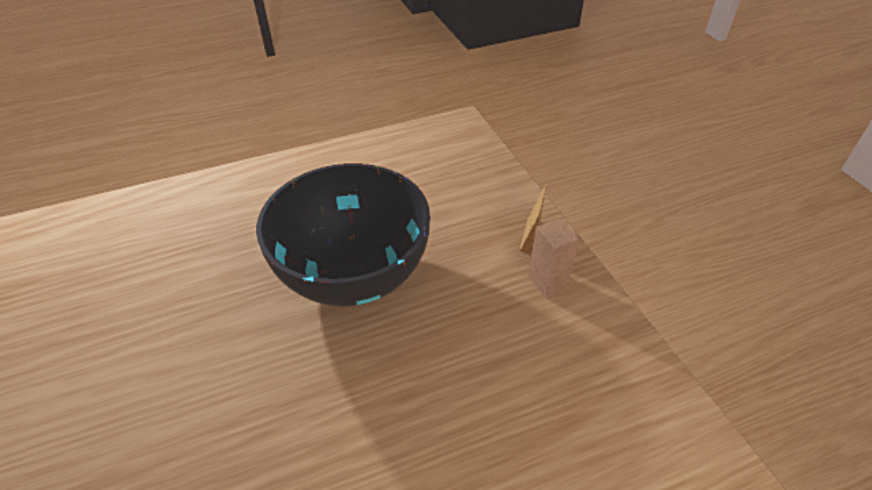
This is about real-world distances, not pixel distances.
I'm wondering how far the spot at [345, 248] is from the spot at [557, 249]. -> 0.223 metres
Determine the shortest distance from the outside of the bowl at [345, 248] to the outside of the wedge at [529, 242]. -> 0.108 metres
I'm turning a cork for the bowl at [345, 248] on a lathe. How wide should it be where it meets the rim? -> 0.149 metres
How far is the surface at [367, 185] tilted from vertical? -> 13 degrees
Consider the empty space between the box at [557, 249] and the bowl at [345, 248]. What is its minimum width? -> 0.098 metres
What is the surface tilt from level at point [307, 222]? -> 59 degrees
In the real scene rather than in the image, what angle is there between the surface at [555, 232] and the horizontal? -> 0 degrees
